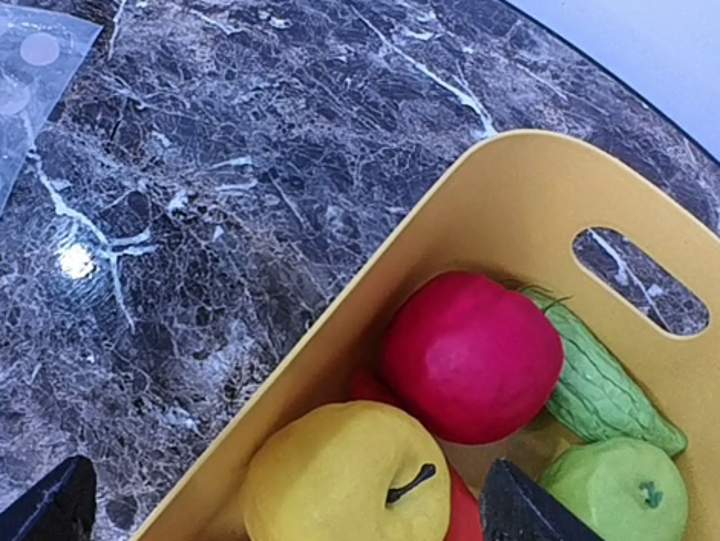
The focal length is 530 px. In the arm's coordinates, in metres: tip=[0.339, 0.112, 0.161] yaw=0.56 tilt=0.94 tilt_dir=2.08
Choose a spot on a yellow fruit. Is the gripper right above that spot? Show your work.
Yellow fruit: pixel (320, 517)
Spot straight below the gripper: (273, 490)
Error right in the image ≈ 0.015 m
Error up in the image ≈ -0.008 m
Image right, in the arm's axes = (cos(yaw), sin(yaw)) = (cos(0.56), sin(0.56)) = (0.847, 0.531)
Image up, in the arm's axes = (-sin(yaw), cos(yaw)) = (-0.531, 0.847)
Move = error right × image right + error up × image up = 0.015 × (0.847, 0.531) + (-0.008) × (-0.531, 0.847) = (0.017, 0.001) m
Goal = tip + move = (0.339, 0.112) + (0.017, 0.001) = (0.356, 0.113) m
Distance to move = √(0.017² + 0.001²) = 0.017 m
Lined up (within 0.02 m)? 0.017 < 0.02, so yes
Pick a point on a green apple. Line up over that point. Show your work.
Green apple: pixel (619, 485)
Spot straight below the gripper: (273, 490)
Error right in the image ≈ 0.140 m
Error up in the image ≈ -0.011 m
Image right, in the arm's axes = (cos(yaw), sin(yaw)) = (cos(0.56), sin(0.56)) = (0.847, 0.531)
Image up, in the arm's axes = (-sin(yaw), cos(yaw)) = (-0.531, 0.847)
Move = error right × image right + error up × image up = 0.140 × (0.847, 0.531) + (-0.011) × (-0.531, 0.847) = (0.124, 0.065) m
Goal = tip + move = (0.339, 0.112) + (0.124, 0.065) = (0.463, 0.177) m
Distance to move = √(0.124² + 0.065²) = 0.140 m
Lined up to begin with (within 0.02 m)? 0.140 ≥ 0.02, so no
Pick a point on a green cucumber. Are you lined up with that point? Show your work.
Green cucumber: pixel (596, 400)
Spot straight below the gripper: (273, 490)
Error right in the image ≈ 0.155 m
Error up in the image ≈ 0.029 m
Image right, in the arm's axes = (cos(yaw), sin(yaw)) = (cos(0.56), sin(0.56)) = (0.847, 0.531)
Image up, in the arm's axes = (-sin(yaw), cos(yaw)) = (-0.531, 0.847)
Move = error right × image right + error up × image up = 0.155 × (0.847, 0.531) + 0.029 × (-0.531, 0.847) = (0.116, 0.107) m
Goal = tip + move = (0.339, 0.112) + (0.116, 0.107) = (0.455, 0.219) m
Distance to move = √(0.116² + 0.107²) = 0.158 m
Lined up (within 0.02 m)? 0.158 ≥ 0.02, so no
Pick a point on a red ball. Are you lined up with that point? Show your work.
Red ball: pixel (474, 354)
Spot straight below the gripper: (273, 490)
Error right in the image ≈ 0.075 m
Error up in the image ≈ 0.048 m
Image right, in the arm's axes = (cos(yaw), sin(yaw)) = (cos(0.56), sin(0.56)) = (0.847, 0.531)
Image up, in the arm's axes = (-sin(yaw), cos(yaw)) = (-0.531, 0.847)
Move = error right × image right + error up × image up = 0.075 × (0.847, 0.531) + 0.048 × (-0.531, 0.847) = (0.038, 0.080) m
Goal = tip + move = (0.339, 0.112) + (0.038, 0.080) = (0.377, 0.192) m
Distance to move = √(0.038² + 0.080²) = 0.089 m
Lined up (within 0.02 m)? 0.089 ≥ 0.02, so no
